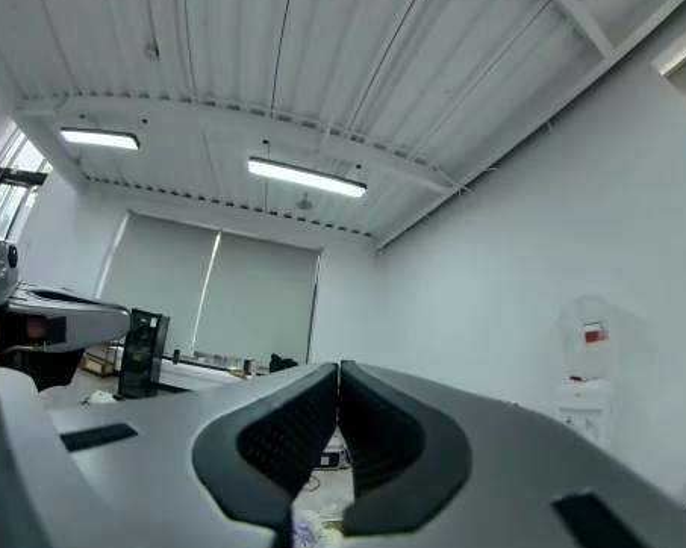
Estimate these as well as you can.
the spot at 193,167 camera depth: 243.8 centimeters
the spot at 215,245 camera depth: 336.4 centimeters
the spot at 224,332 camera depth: 316.1 centimeters
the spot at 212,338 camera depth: 309.7 centimeters
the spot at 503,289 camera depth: 163.1 centimeters
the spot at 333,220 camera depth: 347.4 centimeters
